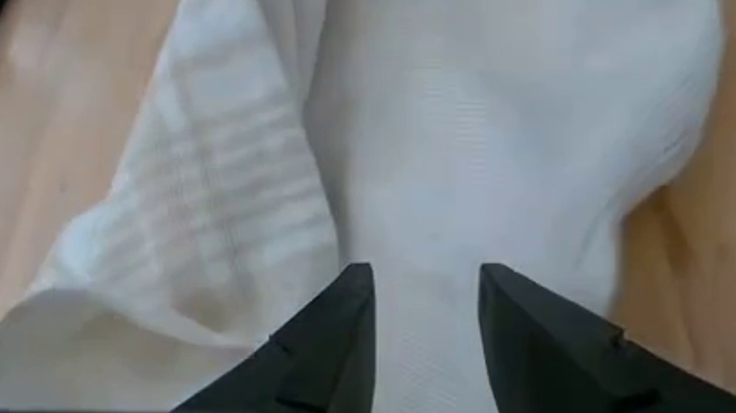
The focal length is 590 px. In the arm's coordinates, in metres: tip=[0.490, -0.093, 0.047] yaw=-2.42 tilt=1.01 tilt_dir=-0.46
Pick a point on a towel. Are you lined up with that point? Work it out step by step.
Towel: pixel (423, 392)
Spot straight below the gripper: (517, 365)
Error right in the image ≈ -0.026 m
Error up in the image ≈ -0.004 m
Image right, in the arm's axes = (cos(yaw), sin(yaw)) = (cos(-2.42), sin(-2.42)) = (-0.751, -0.661)
Image up, in the arm's axes = (-sin(yaw), cos(yaw)) = (0.661, -0.751)
Move = error right * image right + error up * image up = -0.026 * (-0.751, -0.661) + (-0.004) * (0.661, -0.751) = (0.017, 0.020) m
Goal = tip + move = (0.490, -0.093) + (0.017, 0.020) = (0.507, -0.073) m
Length of the move = sqrt(0.017^2 + 0.020^2) = 0.026 m
Lined up (within 0.02 m)? 0.026 >= 0.02, so no
